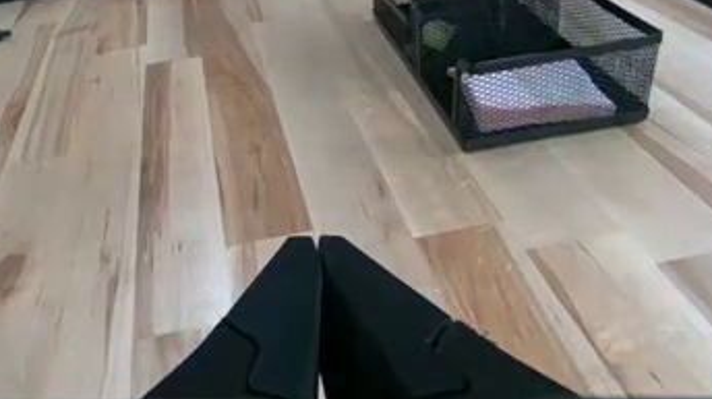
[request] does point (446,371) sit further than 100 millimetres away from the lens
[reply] no
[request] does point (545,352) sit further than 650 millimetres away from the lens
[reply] no
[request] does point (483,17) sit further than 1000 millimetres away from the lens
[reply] no
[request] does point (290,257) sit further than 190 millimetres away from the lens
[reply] no
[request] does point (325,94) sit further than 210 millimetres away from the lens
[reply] yes
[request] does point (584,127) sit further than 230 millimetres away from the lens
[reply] yes
